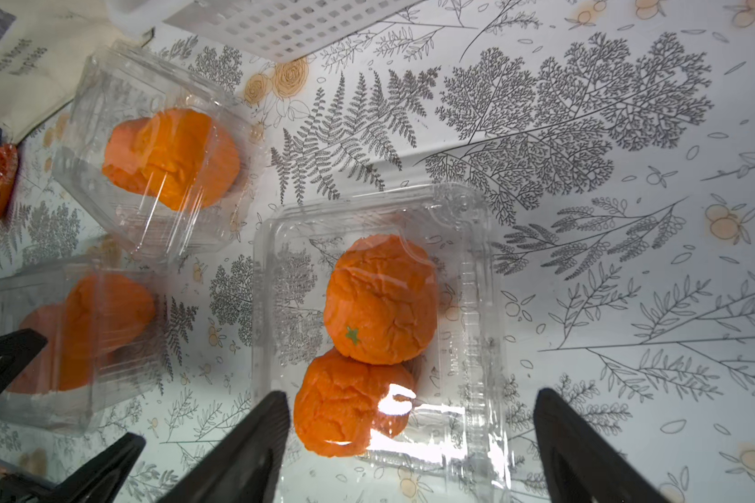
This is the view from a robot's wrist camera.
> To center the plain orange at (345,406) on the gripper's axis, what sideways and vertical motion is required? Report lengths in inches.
1.3 in to the left, then 2.2 in down
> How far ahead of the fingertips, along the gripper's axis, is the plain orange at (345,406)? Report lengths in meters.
0.039 m
